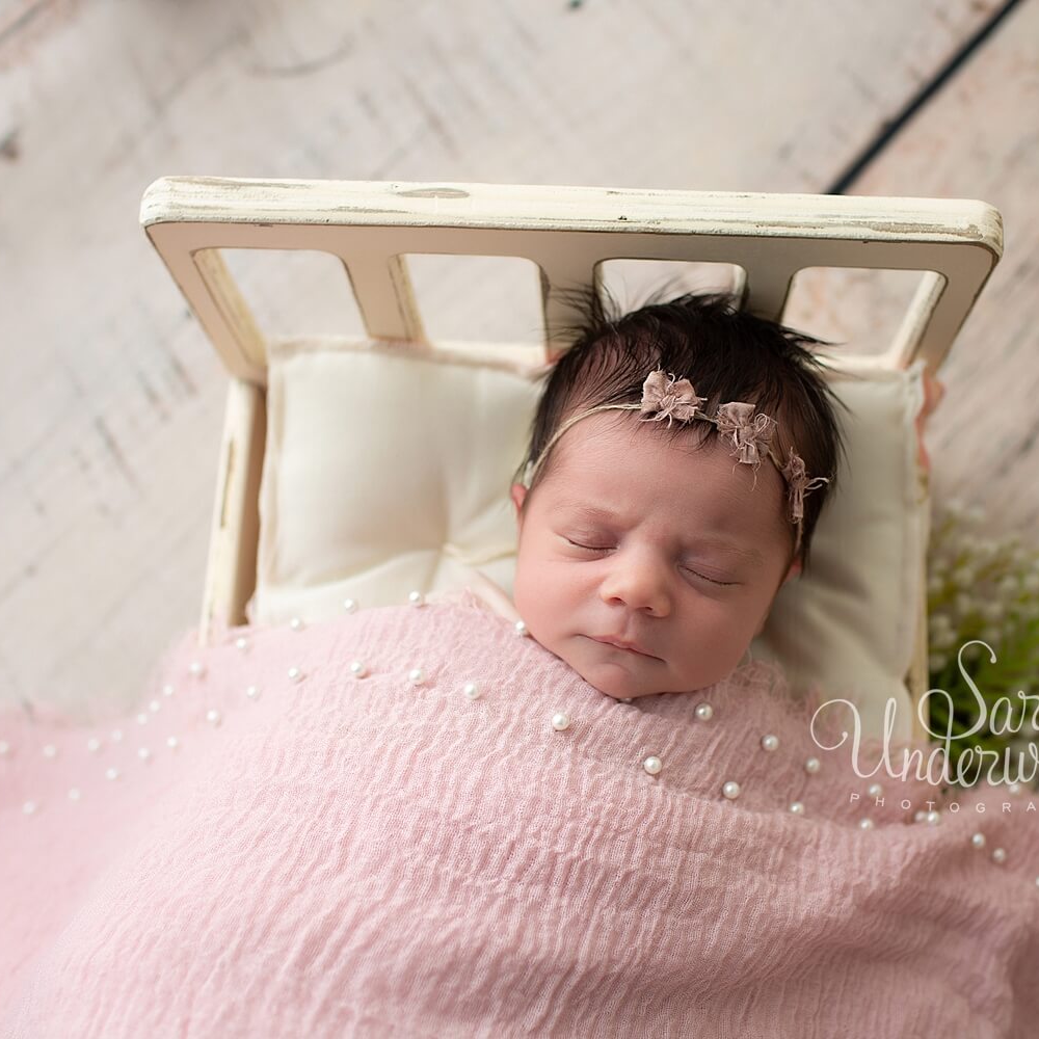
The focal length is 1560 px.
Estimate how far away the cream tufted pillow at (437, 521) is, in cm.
58.3
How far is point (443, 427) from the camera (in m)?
0.584
